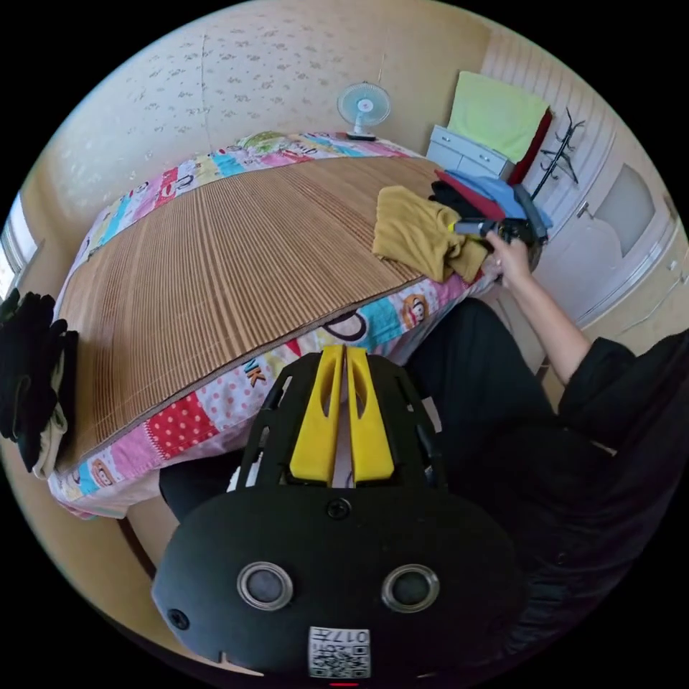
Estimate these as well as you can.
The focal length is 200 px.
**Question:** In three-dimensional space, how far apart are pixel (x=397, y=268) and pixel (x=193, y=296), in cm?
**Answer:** I'd say 36.9 cm.

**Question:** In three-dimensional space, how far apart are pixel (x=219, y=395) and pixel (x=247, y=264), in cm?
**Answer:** I'd say 23.2 cm.

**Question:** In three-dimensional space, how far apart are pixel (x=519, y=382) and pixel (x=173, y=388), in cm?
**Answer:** I'd say 53.1 cm.

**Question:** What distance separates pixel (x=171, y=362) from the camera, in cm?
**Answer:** Maybe 22.9 cm.

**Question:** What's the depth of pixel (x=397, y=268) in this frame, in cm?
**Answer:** I'd estimate 34.5 cm.

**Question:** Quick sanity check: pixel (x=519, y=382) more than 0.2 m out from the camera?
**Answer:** yep

